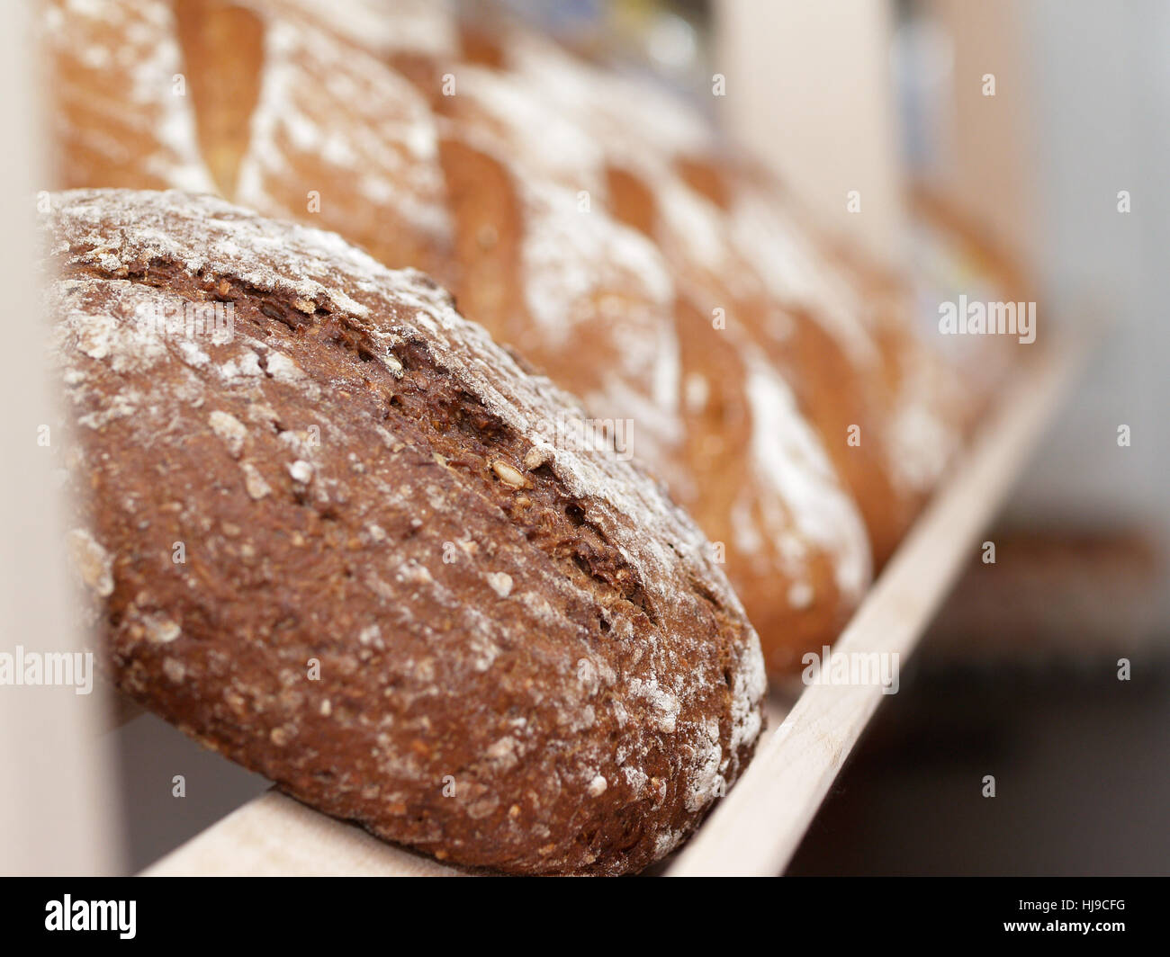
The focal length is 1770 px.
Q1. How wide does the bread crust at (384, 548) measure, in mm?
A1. 122 mm.

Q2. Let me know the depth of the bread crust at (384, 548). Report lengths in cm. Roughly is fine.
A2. 43 cm.

